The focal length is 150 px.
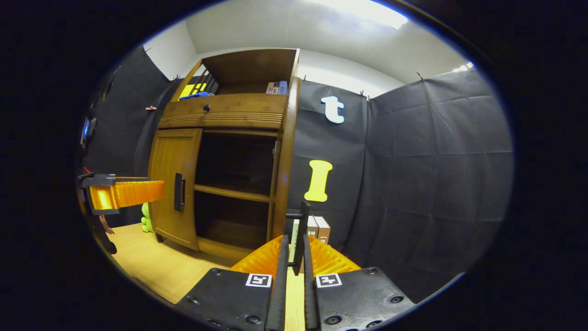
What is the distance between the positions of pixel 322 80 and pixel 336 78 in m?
0.209

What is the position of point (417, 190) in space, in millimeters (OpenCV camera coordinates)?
(606, 119, 535)

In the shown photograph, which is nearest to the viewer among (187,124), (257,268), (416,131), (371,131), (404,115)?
(257,268)

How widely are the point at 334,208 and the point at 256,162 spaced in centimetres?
63.2

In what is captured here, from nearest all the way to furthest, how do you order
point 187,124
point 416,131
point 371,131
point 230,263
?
point 187,124 → point 230,263 → point 416,131 → point 371,131

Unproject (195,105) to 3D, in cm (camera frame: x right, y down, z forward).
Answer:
(-38.1, -27.5, 41.9)

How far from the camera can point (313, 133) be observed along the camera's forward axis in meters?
0.969

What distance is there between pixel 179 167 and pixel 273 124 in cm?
37.2

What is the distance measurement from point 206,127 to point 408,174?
0.941m

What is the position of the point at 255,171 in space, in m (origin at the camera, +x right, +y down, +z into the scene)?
(-0.208, 0.015, 0.760)

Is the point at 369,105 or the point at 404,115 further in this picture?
the point at 369,105

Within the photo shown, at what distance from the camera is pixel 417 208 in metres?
0.505

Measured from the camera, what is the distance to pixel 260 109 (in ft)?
1.388

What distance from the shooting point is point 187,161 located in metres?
0.406

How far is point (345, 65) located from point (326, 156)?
139.5 centimetres

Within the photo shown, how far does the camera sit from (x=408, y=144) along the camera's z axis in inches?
24.48

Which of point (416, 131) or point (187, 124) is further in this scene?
point (416, 131)

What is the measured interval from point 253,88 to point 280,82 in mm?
264

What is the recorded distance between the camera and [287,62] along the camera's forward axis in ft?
2.033

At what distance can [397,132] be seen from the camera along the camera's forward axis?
700mm

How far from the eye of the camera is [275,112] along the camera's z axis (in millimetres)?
422

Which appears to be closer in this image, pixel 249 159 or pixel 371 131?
pixel 249 159

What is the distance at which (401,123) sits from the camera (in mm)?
668
